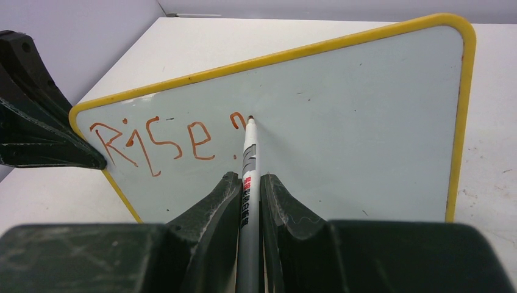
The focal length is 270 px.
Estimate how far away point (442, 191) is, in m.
0.202
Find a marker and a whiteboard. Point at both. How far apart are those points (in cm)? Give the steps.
Marker: pixel (248, 253), depth ~ 9.8 cm
Whiteboard: pixel (354, 99), depth ~ 17.7 cm
Offset across the image ~ 9.9 cm
Depth offset = 17.7 - 9.8 = 7.9 cm
Total distance = sqrt(offset across the image**2 + depth offset**2) = sqrt(9.9**2 + 7.9**2) = 12.7 cm
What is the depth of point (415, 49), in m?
0.155
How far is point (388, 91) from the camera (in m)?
0.170
